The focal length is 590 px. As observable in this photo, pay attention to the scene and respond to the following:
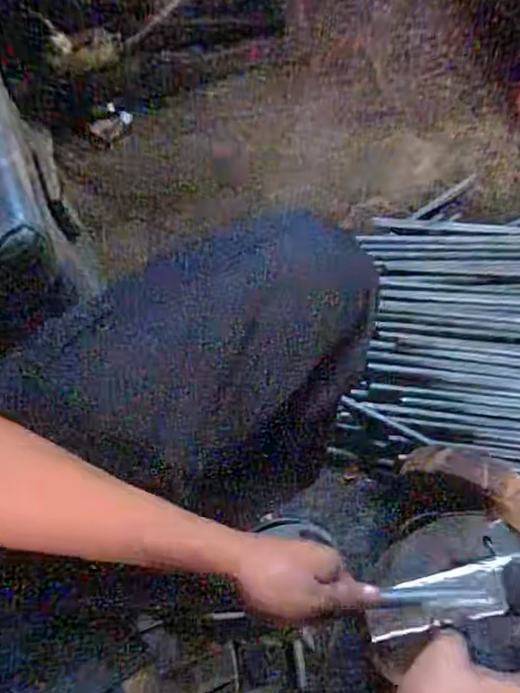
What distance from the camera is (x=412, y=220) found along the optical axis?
3.278ft

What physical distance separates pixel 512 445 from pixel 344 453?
0.787 ft

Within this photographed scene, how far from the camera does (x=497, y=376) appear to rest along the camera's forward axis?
0.835 metres

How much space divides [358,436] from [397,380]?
0.325ft

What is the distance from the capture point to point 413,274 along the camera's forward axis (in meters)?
0.920

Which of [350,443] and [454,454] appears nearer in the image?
[454,454]

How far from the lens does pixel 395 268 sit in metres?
0.925

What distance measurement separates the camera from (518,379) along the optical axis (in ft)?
2.731

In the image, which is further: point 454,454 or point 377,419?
point 377,419

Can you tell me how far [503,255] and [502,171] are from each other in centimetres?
17.9

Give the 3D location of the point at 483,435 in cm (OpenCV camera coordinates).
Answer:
(32.3, 13.1, 80.6)

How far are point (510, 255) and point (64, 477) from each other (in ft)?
2.719

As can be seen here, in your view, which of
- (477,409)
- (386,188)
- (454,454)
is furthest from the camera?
(386,188)

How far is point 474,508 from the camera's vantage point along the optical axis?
2.108 feet

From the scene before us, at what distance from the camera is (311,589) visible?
38.5cm

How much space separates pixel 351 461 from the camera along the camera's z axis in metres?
0.821

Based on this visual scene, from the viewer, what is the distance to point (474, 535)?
24.56 inches

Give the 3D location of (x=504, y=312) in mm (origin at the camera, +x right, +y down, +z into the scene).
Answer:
(376, -43, 889)

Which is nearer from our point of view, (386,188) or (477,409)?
(477,409)

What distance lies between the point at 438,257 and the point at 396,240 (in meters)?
0.070

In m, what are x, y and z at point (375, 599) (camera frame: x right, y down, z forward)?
(0.088, 0.190, 0.406)

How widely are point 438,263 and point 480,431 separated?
0.916ft

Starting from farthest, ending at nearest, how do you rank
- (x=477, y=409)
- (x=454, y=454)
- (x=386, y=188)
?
(x=386, y=188) → (x=477, y=409) → (x=454, y=454)
